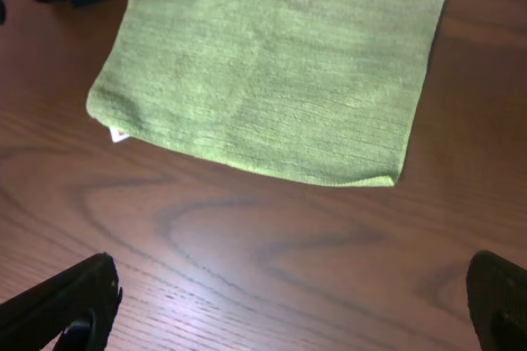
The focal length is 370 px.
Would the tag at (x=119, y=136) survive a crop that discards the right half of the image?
yes
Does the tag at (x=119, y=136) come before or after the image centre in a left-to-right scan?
before
